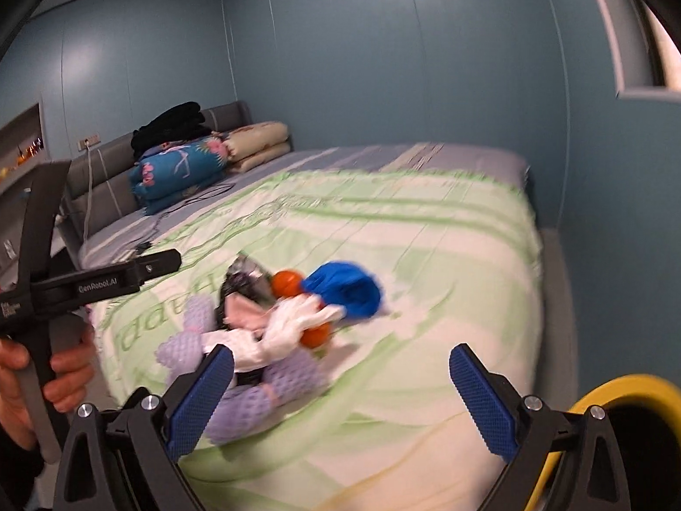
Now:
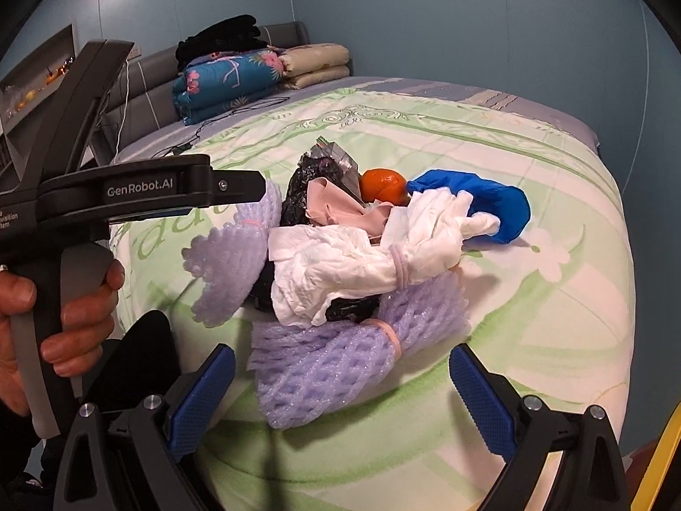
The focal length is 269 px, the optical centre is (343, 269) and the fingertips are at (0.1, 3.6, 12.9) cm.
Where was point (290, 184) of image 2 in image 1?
[220, 294]
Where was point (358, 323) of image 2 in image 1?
[254, 385]
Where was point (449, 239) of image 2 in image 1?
[285, 335]
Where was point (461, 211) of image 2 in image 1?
[305, 312]
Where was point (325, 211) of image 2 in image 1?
[237, 317]
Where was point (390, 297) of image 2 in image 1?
[268, 369]
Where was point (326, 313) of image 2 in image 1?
[238, 381]
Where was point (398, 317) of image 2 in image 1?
[272, 380]
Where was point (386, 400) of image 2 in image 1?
[276, 428]
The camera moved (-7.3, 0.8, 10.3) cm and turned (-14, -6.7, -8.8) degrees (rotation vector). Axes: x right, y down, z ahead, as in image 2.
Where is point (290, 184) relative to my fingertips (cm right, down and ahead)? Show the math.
In image 1: (220, 294)
Lens distortion: too large to triangulate
Depth by eye ≈ 24.2 cm
Right of the camera ≈ -5.0 cm
Down from the camera ≈ -8.0 cm
From the fingertips = (right, down, depth) - fingertips = (-5.0, -8.0, 24.2) - (0.1, 3.6, 12.9) = (-5.1, -11.6, 11.3) cm
Between the fingers? no
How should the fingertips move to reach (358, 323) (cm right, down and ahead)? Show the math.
In image 1: (254, 385)
Lens distortion: too large to triangulate
Depth by eye ≈ 14.4 cm
Right of the camera = (x - centre x) × depth / focal length = (358 - 343) × 14.4 / 269 = 0.8 cm
Down from the camera = (y - centre y) × depth / focal length = (323 - 269) × 14.4 / 269 = 2.9 cm
From the fingertips = (right, down, depth) - fingertips = (0.8, 2.9, 14.4) - (0.1, 3.6, 12.9) = (0.7, -0.7, 1.5) cm
Between the fingers? no
